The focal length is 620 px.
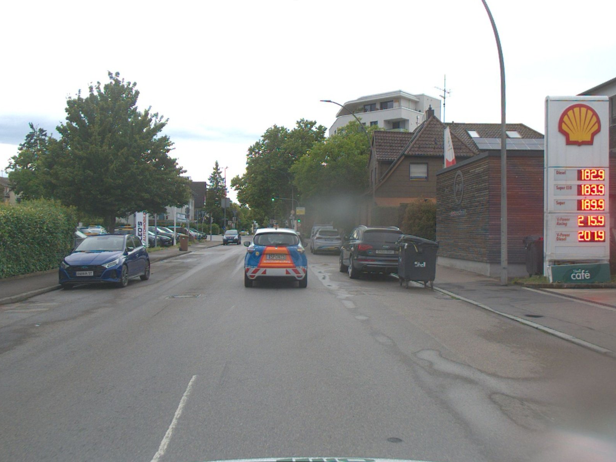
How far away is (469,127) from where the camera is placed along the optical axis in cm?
4779

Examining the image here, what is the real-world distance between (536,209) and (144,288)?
496 inches

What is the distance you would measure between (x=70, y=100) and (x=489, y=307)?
24.9 meters

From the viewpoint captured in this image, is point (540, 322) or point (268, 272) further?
point (268, 272)

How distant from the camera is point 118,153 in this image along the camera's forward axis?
103 feet

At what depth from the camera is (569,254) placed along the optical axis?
17549 millimetres

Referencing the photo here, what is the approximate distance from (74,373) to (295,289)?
9.61 metres

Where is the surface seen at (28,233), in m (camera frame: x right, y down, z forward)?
(-8.75, 0.08, 19.25)

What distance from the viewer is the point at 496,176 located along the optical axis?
20375mm

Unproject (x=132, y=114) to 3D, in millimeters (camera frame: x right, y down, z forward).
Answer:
(-9396, -5959, 33049)

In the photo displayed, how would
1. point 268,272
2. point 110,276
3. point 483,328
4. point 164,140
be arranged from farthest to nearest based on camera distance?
1. point 164,140
2. point 110,276
3. point 268,272
4. point 483,328

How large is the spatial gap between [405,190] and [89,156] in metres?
21.8

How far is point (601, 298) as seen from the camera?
14.9 m

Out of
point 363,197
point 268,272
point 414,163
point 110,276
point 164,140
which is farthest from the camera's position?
point 363,197

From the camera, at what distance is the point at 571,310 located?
12.8 meters

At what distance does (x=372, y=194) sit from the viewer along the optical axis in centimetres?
4248

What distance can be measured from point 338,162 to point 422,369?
46.8 meters

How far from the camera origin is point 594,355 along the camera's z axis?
855cm

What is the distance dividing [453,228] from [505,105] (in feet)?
24.7

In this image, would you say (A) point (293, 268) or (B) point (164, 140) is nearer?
(A) point (293, 268)

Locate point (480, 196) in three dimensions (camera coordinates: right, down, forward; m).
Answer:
(5.90, -1.13, 21.39)

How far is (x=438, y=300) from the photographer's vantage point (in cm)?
1504

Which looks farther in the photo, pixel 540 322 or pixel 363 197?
pixel 363 197
